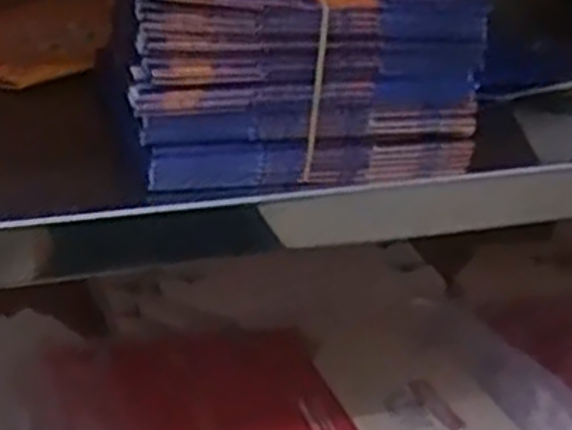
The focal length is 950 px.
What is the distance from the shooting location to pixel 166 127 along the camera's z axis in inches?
17.01

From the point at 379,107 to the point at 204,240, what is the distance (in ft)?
1.421

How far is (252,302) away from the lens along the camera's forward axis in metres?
0.864

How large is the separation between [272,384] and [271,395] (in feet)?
0.060

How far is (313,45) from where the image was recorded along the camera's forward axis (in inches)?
17.32

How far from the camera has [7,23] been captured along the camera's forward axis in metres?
0.639

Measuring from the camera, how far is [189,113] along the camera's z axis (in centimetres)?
43.2

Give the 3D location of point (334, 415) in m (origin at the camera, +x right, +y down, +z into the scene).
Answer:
(0.038, 0.156, 0.737)

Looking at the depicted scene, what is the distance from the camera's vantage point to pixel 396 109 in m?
0.461

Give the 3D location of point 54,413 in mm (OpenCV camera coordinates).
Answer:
(-180, 155, 714)

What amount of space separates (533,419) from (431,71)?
0.394 m

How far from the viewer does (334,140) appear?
45.6 cm

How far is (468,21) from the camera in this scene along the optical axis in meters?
0.468

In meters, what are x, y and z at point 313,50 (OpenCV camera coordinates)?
(0.011, -0.073, 0.440)

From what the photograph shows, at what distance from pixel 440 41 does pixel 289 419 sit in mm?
368

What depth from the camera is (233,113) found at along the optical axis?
435 mm
